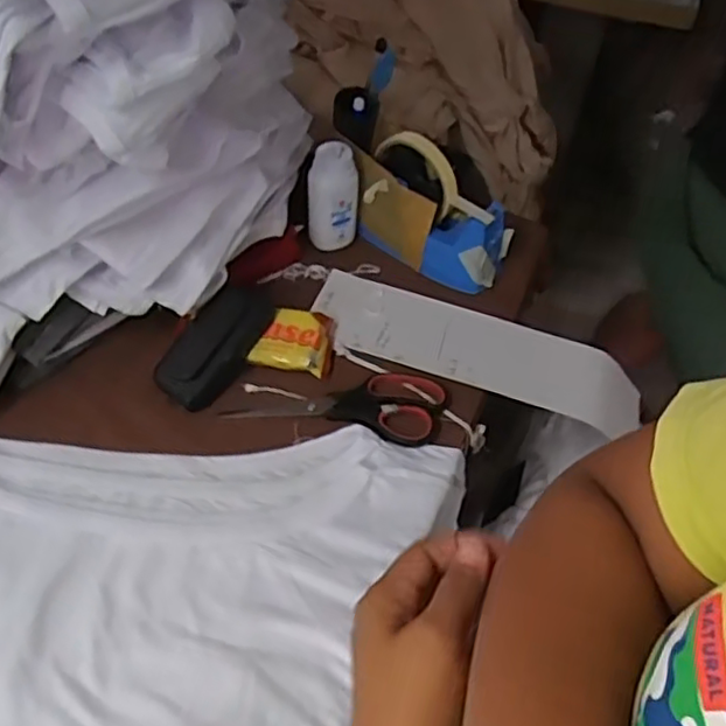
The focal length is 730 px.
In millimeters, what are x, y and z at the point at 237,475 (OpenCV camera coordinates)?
(-94, 85, 552)

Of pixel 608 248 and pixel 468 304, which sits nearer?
pixel 468 304

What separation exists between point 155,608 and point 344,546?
13.3 cm

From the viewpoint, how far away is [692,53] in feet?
4.90

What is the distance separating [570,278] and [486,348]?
4.098ft

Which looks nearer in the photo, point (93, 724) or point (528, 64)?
point (93, 724)

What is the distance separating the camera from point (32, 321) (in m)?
0.55

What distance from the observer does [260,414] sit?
58.5 cm

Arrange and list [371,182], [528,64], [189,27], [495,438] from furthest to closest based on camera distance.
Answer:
[495,438] > [528,64] > [371,182] > [189,27]

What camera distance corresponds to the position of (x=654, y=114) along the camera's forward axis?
1669 mm

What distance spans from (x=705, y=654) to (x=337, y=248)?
53.5cm

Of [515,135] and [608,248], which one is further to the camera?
[608,248]

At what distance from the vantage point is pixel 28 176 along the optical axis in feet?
1.53

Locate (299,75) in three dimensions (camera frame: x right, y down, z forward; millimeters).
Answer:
(-63, -284, 727)

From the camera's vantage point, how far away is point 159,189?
0.52 meters

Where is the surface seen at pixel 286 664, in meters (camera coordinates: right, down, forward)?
(-0.049, 0.193, 0.469)

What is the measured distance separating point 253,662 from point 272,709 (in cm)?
3.1

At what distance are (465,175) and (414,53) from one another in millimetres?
166

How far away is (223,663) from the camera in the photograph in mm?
468

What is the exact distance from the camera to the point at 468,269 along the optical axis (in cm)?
66.8

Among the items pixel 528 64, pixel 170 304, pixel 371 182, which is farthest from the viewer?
pixel 528 64

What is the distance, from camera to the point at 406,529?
53.0cm

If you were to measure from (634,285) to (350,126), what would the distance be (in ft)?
4.16
